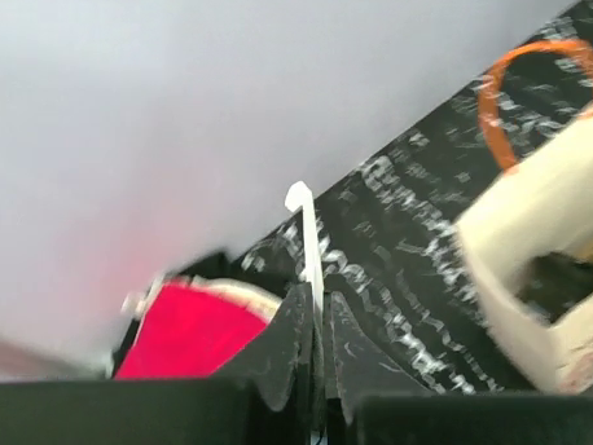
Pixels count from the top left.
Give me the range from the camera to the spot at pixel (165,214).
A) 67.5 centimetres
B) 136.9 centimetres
A)
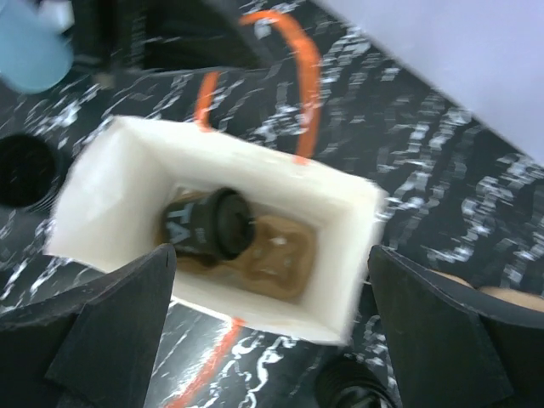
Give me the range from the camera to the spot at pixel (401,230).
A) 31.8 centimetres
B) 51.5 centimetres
B)
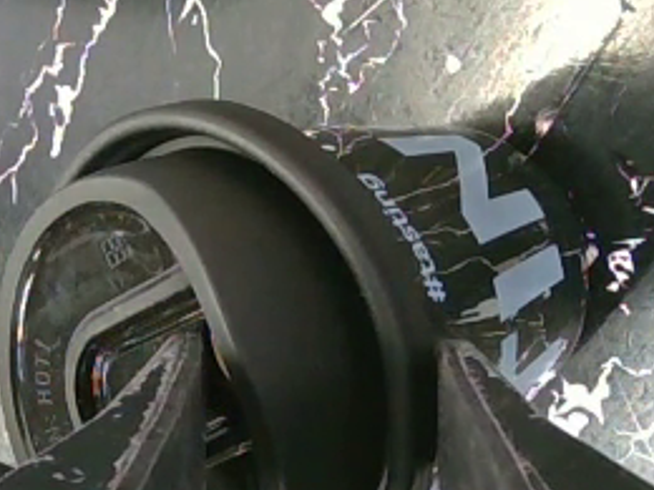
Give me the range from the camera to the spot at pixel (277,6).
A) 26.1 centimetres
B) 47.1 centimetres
A)
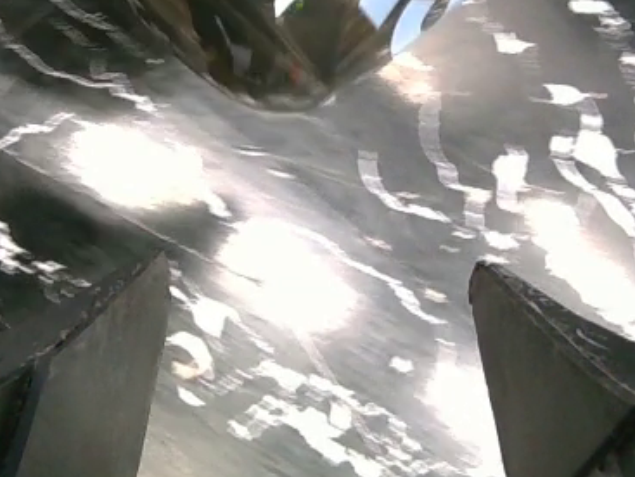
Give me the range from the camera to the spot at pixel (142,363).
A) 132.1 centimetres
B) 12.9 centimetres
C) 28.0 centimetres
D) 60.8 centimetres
B)
